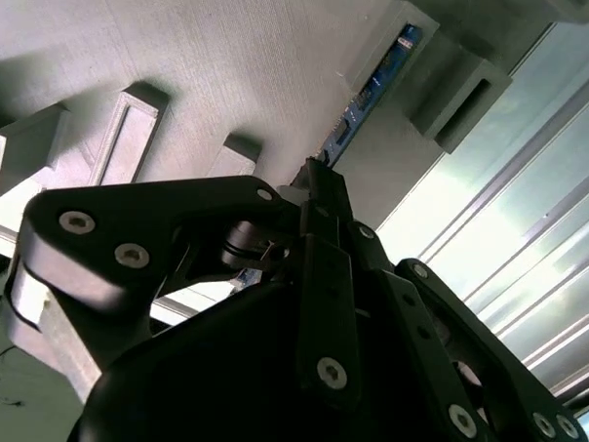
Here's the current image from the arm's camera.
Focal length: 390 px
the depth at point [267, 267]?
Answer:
Around 11.3 centimeters.
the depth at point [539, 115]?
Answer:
Around 17.6 centimeters.
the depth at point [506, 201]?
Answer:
Around 20.0 centimeters.
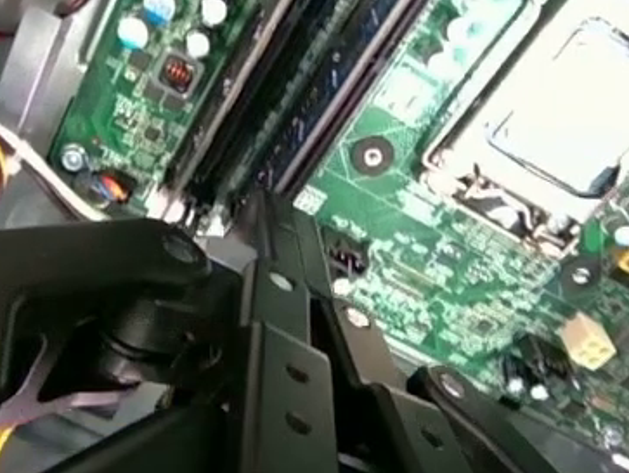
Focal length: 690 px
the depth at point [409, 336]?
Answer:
Around 23.1 centimeters.
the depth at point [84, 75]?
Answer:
Around 19.1 centimeters.
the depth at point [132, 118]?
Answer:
Around 19.0 centimeters.
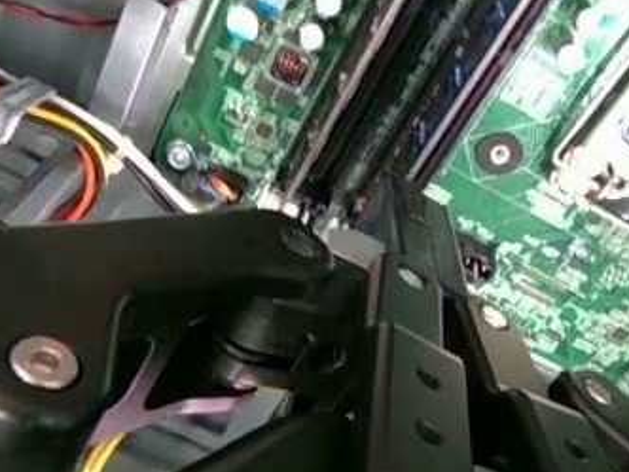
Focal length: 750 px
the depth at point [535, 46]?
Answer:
Around 18.1 centimeters.
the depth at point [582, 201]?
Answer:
Around 19.9 centimeters.
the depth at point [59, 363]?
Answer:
Around 7.6 centimeters.
